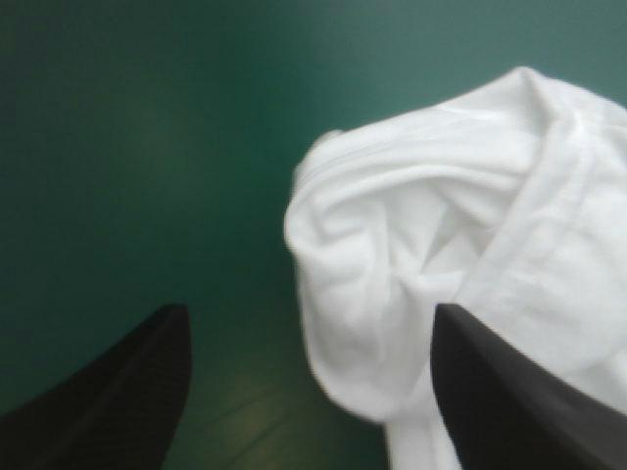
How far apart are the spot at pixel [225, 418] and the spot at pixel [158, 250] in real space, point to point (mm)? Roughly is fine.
86 mm
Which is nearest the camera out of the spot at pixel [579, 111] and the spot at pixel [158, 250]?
the spot at pixel [579, 111]
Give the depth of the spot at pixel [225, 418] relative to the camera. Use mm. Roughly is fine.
222 mm
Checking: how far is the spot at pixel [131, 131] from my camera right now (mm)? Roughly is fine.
248 mm
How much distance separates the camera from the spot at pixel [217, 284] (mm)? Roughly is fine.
230 mm
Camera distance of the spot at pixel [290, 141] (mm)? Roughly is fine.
225 mm
